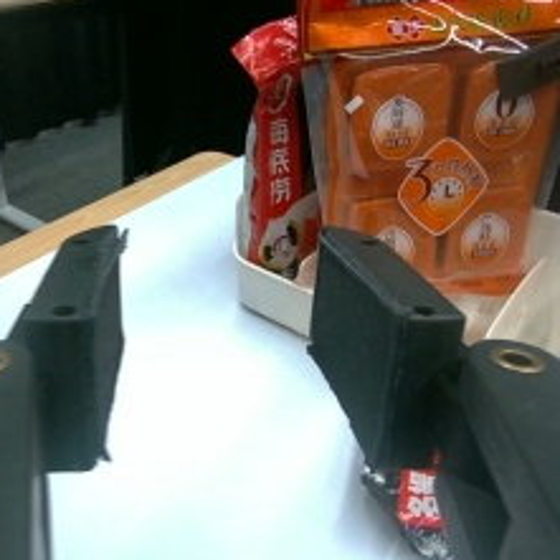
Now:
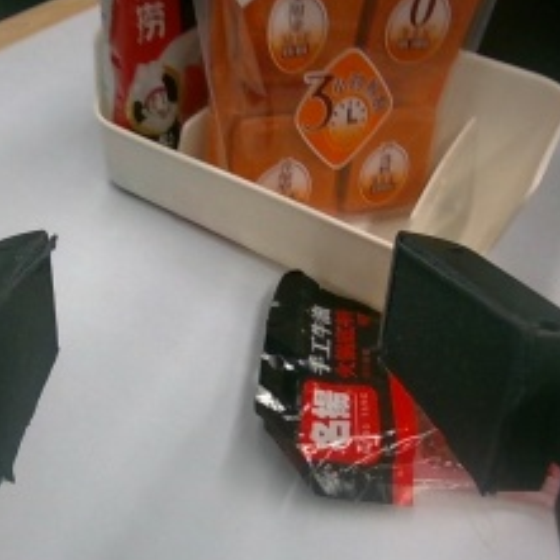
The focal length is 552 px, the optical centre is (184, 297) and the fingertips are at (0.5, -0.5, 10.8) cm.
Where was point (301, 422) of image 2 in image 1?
[400, 496]
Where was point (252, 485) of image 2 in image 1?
[359, 541]
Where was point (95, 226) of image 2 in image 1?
[228, 338]
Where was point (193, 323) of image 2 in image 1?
[313, 416]
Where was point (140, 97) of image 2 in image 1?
[270, 242]
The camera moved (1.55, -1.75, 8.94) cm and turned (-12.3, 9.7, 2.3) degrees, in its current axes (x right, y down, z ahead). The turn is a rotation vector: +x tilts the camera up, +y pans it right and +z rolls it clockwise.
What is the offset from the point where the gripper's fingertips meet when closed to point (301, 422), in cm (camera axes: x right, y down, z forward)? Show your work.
Same point in image 1: (400, 496)
Lens distortion: small
Without the rotation = (400, 496) rotated by (12.3, -9.7, -2.3) degrees = (295, 357)
Shift in y = 357 - 422 = -65 px
Pixels from centre = 357 - 297 = 60 px
Depth = (focal length · move down - pixels from centre · move ahead) / shift = (552 · (-1.75) - 60 · 8.94) / (-65) = (-966 - 536.4) / (-65) = -1502.4 / (-65) = 23.1 cm
Right of the camera = (x - centre x) · depth / focal length = (301 - 184) · 23.1 / 552 = 4.9 cm
Down from the camera = (y - centre y) · depth / focal length = (422 - 297) · 23.1 / 552 = 5.2 cm
From the fingertips = (right, down, depth) - fingertips = (4.9, 5.2, 23.1) - (0.5, -0.5, 10.8) = (4.4, 5.7, 12.3) cm
If I closed now, would that point be between the fingertips? no
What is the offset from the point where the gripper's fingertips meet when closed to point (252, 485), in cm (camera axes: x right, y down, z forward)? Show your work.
Same point in image 1: (359, 541)
Lens distortion: small
Without the rotation = (359, 541) rotated by (12.3, -9.7, -2.3) degrees = (259, 399)
Shift in y = 399 - 485 = -86 px
Pixels from centre = 399 - 297 = 102 px
Depth = (focal length · move down - pixels from centre · move ahead) / shift = (552 · (-1.75) - 102 · 8.94) / (-86) = (-966 - 911.88) / (-86) = -1877.88 / (-86) = 21.8 cm
Right of the camera = (x - centre x) · depth / focal length = (252 - 184) · 21.8 / 552 = 2.7 cm
Down from the camera = (y - centre y) · depth / focal length = (485 - 297) · 21.8 / 552 = 7.4 cm
From the fingertips = (right, down, depth) - fingertips = (2.7, 7.4, 21.8) - (0.5, -0.5, 10.8) = (2.2, 7.9, 11.0) cm
If I closed now, would that point be between the fingertips? no
